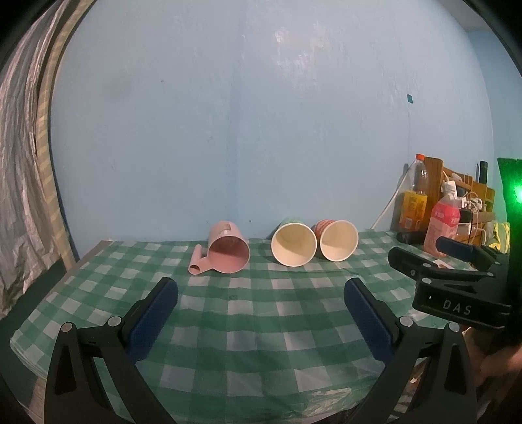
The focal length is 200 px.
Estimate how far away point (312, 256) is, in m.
0.375
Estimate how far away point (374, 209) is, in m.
0.547
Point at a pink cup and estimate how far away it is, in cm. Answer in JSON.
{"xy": [229, 250], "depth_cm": 41.2}
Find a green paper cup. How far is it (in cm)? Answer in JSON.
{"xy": [294, 242], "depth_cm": 41.0}
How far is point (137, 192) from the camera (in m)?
0.416
